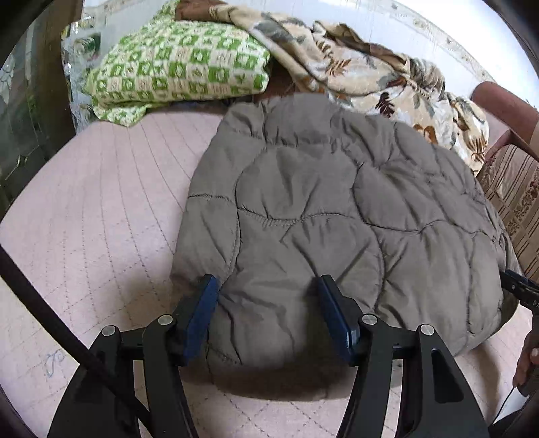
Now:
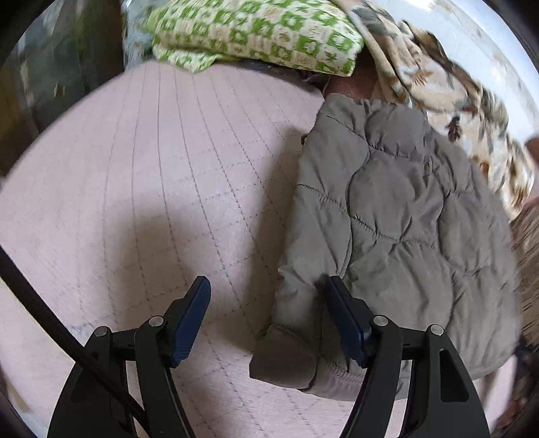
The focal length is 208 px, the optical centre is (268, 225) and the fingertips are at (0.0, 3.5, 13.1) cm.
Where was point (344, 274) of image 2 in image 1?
[234, 267]
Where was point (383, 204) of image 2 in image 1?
[274, 190]
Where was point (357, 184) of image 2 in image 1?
[246, 179]
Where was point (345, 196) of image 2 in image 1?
[233, 192]
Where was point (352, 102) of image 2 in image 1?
[249, 108]
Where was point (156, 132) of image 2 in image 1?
[99, 186]
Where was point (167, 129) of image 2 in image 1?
[107, 182]
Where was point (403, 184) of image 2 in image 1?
[304, 167]
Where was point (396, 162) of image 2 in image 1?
[296, 150]
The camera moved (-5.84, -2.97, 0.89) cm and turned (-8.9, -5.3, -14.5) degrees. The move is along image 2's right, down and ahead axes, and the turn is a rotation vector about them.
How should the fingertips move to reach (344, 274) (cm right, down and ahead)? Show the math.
Same point in image 1: (234, 267)
Lens distortion: small
Without the rotation = (234, 267) rotated by (8.9, 5.3, 14.5) degrees = (249, 227)
Shift in x = 249 − 344 = -95 px
Pixels from centre = 249 − 268 = -19 px
Depth = (focal length × move right − pixels from centre × move ahead) / shift = (208 × (-5.84) − (-19) × 0.89) / (-95) = (-1214.72 − (-16.91)) / (-95) = -1197.81 / (-95) = 12.6 cm
Right of the camera ≈ 4.9 cm
Down from the camera ≈ 3.2 cm
From the fingertips = (right, down, depth) − fingertips = (4.9, 3.2, 12.6) − (0.0, 3.5, 13.1) = (4.9, -0.3, -0.5) cm
Would the fingertips close on that exact spot? maybe
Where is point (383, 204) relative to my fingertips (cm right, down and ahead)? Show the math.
Same point in image 1: (274, 190)
Lens distortion: too large to triangulate
Depth by eye ≈ 13.8 cm
Right of the camera ≈ 8.6 cm
Down from the camera ≈ -1.6 cm
From the fingertips = (right, down, depth) − fingertips = (8.6, -1.6, 13.8) − (0.0, 3.5, 13.1) = (8.6, -5.1, 0.7) cm
Would the fingertips close on that exact spot? no
